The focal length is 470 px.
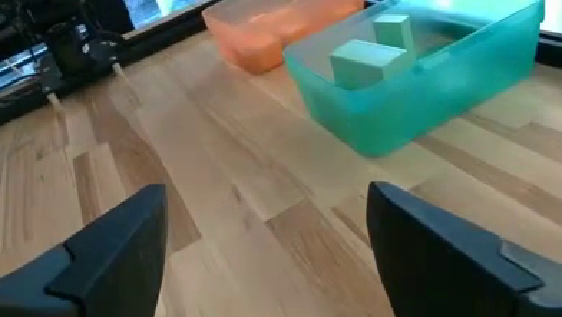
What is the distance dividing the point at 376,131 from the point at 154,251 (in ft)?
0.959

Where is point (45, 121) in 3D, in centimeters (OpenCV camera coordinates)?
(-33.8, -5.3, 62.9)

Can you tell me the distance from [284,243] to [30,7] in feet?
1.678

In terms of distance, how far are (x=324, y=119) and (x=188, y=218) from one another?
5.83 inches

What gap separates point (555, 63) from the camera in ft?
1.353

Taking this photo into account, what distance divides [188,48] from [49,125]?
0.240 m

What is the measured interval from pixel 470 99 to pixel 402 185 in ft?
0.332

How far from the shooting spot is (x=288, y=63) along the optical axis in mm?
422

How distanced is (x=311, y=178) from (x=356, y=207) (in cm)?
5.2

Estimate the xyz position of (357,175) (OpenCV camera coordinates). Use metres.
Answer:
(0.058, 0.013, 0.375)

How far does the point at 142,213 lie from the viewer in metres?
0.087

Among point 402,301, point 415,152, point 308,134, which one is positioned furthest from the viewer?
point 308,134

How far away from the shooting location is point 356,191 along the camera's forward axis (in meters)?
0.360

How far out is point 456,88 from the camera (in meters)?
0.376

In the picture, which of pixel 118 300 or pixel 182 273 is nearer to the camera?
pixel 118 300

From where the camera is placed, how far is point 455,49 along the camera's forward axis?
35.4 centimetres

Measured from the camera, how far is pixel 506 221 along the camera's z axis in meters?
0.306

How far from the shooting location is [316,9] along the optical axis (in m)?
0.556

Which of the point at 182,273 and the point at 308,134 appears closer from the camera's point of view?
the point at 182,273

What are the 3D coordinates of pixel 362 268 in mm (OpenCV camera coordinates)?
(49, 68, 304)

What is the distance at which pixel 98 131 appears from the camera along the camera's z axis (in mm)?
556

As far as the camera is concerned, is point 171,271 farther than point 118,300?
Yes

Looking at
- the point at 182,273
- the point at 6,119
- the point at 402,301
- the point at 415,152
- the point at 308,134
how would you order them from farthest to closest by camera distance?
1. the point at 6,119
2. the point at 308,134
3. the point at 415,152
4. the point at 182,273
5. the point at 402,301
